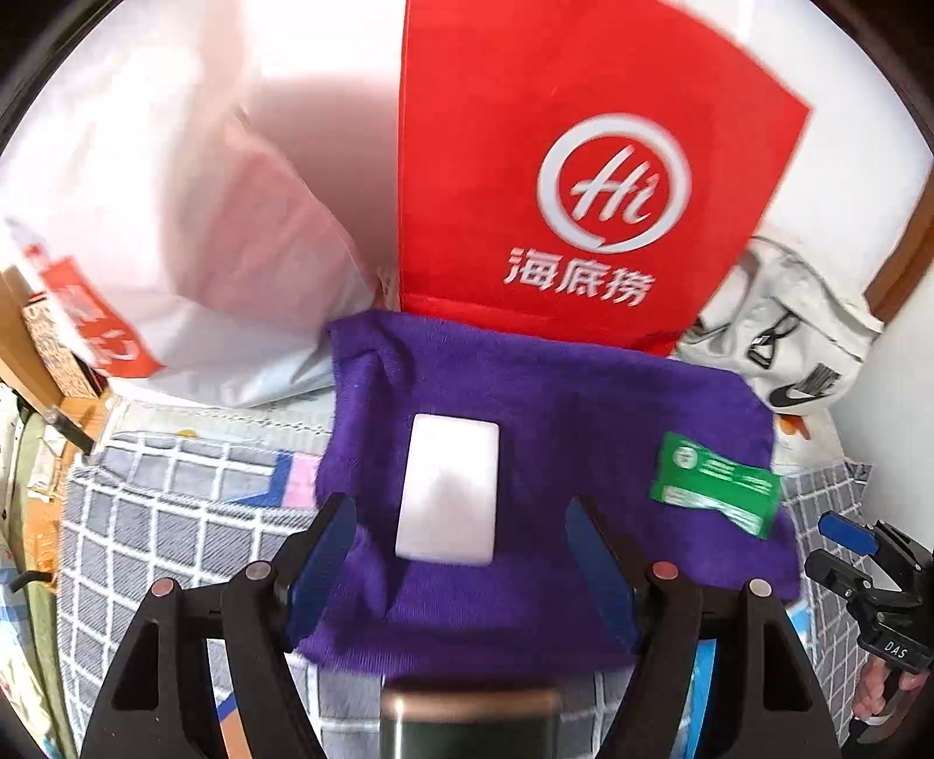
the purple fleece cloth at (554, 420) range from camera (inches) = 9.9
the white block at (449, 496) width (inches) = 2.0
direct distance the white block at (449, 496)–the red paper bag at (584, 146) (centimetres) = 19.1
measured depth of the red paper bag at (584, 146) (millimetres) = 132
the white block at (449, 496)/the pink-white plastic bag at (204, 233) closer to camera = pink-white plastic bag
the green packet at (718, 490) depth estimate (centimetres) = 22.2
